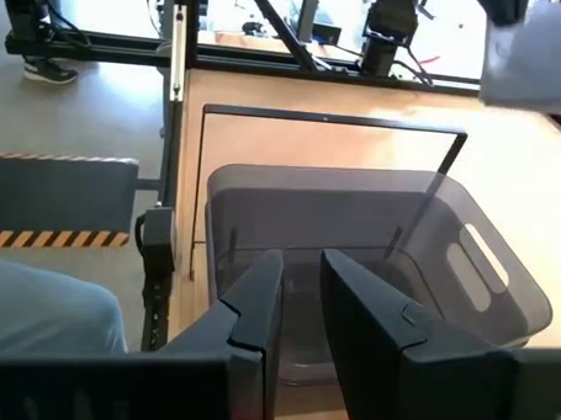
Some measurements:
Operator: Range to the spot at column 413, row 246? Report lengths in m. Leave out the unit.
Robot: 0.348
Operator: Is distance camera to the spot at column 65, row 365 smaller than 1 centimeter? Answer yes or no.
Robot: No
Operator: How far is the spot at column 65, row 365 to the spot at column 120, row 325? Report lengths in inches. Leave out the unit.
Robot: 26.7
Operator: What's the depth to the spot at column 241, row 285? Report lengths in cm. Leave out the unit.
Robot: 8.2
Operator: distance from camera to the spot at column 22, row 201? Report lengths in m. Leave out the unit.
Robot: 1.500
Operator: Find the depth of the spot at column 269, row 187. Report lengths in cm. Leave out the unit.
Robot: 29.5
